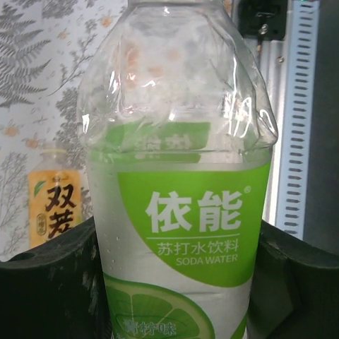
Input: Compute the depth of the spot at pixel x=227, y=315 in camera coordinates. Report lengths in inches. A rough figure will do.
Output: roughly 3 in
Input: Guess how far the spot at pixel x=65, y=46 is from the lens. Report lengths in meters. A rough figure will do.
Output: roughly 0.40 m
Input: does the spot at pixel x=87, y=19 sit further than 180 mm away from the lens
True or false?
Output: true
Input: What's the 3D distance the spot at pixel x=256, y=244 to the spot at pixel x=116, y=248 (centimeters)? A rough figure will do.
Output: roughly 4 cm
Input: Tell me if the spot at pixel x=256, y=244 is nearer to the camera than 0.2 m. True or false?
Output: true
